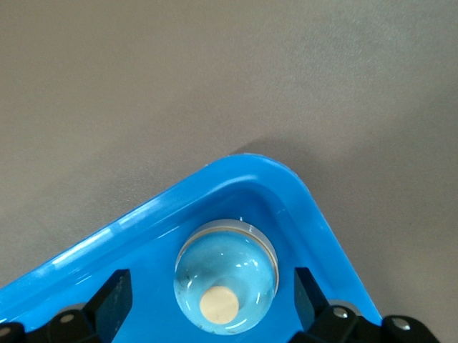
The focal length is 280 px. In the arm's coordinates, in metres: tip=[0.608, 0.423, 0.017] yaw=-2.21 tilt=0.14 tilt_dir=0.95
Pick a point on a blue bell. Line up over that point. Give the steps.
Blue bell: pixel (227, 286)
Spot straight below the gripper: (212, 273)
Gap right in the image ≈ 0.012 m
Gap up in the image ≈ 0.005 m (measured in the arm's xy plane; from this camera angle, the point appears below the landing spot)
Image right, in the arm's axes = (cos(yaw), sin(yaw)) = (cos(-2.21), sin(-2.21)) = (-0.597, -0.803)
Image up, in the arm's axes = (-sin(yaw), cos(yaw)) = (0.803, -0.597)
Move = gap right × image right + gap up × image up = 0.012 × (-0.597, -0.803) + 0.005 × (0.803, -0.597) = (-0.003, -0.013) m
Goal = tip + move = (0.608, 0.423) + (-0.003, -0.013) = (0.605, 0.410) m
Length of the move = √((-0.003)² + (-0.013)²) = 0.013 m
Lined up already (within 0.02 m)? 0.013 < 0.02, so yes
